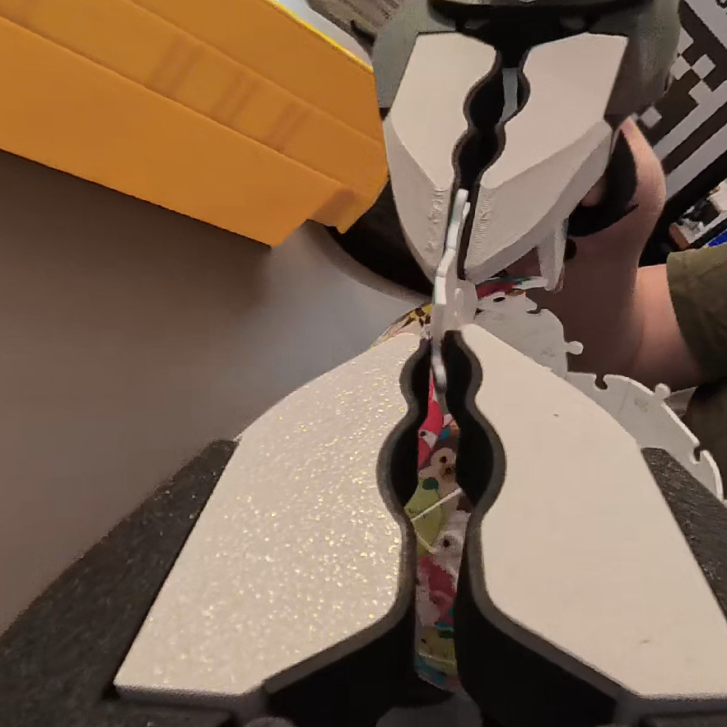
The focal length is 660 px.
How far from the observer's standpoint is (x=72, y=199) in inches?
10.39

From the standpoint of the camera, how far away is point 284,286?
1.046 ft

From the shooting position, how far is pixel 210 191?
11.39 inches

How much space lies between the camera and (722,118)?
0.725 meters

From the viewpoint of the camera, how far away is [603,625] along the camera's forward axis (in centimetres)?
6.7

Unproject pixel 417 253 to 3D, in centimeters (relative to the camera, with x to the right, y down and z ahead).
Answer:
(1.5, -2.7, 16.3)

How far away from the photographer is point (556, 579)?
72 millimetres

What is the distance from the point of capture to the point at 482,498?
92mm

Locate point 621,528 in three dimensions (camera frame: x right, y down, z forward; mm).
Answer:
(32, 21, 78)

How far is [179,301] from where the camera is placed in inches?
10.47

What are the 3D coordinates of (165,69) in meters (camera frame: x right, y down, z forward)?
(-0.063, -0.098, 0.237)

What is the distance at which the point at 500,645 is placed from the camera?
0.221 ft

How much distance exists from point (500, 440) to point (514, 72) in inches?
6.49
